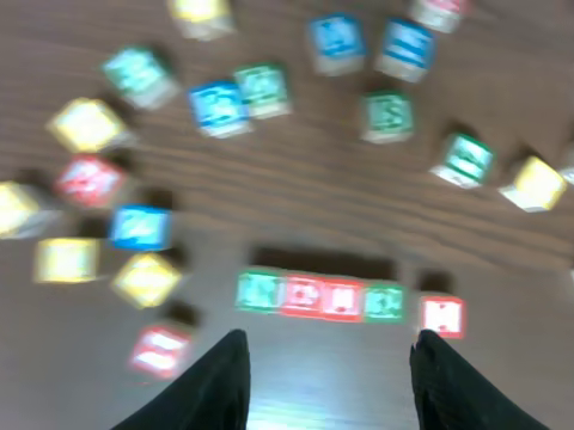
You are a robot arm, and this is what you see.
1. Relative to the claw's center line in the wrist camera, how far up or down is the blue-lettered cube located at (334, 29)?
A) down by 70 millimeters B) up by 70 millimeters
B
2. Along the approach direction, how far is the green-R wooden cube located at (260, 78) past the fingertips?
A) 931 millimeters B) 235 millimeters C) 468 millimeters
B
3. Sideways, where's the blue-topped cube located at (140, 232) compared to the fingertips?
A) right by 134 millimeters B) left by 134 millimeters
B
4. to reach the green-R wooden cube located at (260, 78) do the jaws go right?
A) Yes B) No
B
5. How far is it, along the gripper's heading, from the fingertips to the blue-lettered cube located at (334, 29)?
A) 480 millimeters B) 893 millimeters C) 258 millimeters D) 139 millimeters
C
6. Still short of the blue-topped cube located at (140, 232) after the jaws advance 300 millimeters straight ahead?
A) No B) Yes
A
